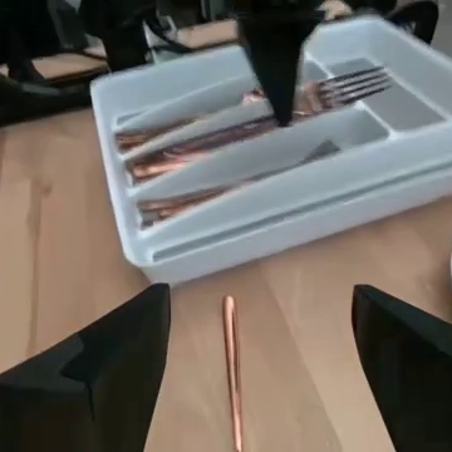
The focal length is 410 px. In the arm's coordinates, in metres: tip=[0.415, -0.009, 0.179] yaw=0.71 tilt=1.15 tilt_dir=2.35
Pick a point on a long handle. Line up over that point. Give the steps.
Long handle: pixel (230, 309)
Going straight down, the gripper lands: below the image
Gap right in the image: about -0.031 m
Gap up in the image: about 0.113 m
Image right, in the arm's axes = (cos(yaw), sin(yaw)) = (cos(0.71), sin(0.71)) = (0.758, 0.652)
Image up, in the arm's axes = (-sin(yaw), cos(yaw)) = (-0.652, 0.758)
Move = gap right * image right + gap up * image up = -0.031 * (0.758, 0.652) + 0.113 * (-0.652, 0.758) = (-0.097, 0.065) m
Target = tip + move = (0.415, -0.009) + (-0.097, 0.065) = (0.318, 0.056) m
Distance to move = sqrt((-0.097)^2 + 0.065^2) = 0.117 m
Lined up before moving (within 0.02 m)? 0.117 >= 0.02, so no
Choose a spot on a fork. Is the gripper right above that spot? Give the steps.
Fork: pixel (330, 94)
Going straight down, the gripper lands: below the image
Gap right in the image: about 0.084 m
Gap up in the image: about 0.342 m
Image right, in the arm's axes = (cos(yaw), sin(yaw)) = (cos(0.71), sin(0.71)) = (0.758, 0.652)
Image up, in the arm's axes = (-sin(yaw), cos(yaw)) = (-0.652, 0.758)
Move = gap right * image right + gap up * image up = 0.084 * (0.758, 0.652) + 0.342 * (-0.652, 0.758) = (-0.159, 0.314) m
Target = tip + move = (0.415, -0.009) + (-0.159, 0.314) = (0.256, 0.305) m
Distance to move = sqrt((-0.159)^2 + 0.314^2) = 0.352 m
Lined up (within 0.02 m)? 0.352 >= 0.02, so no
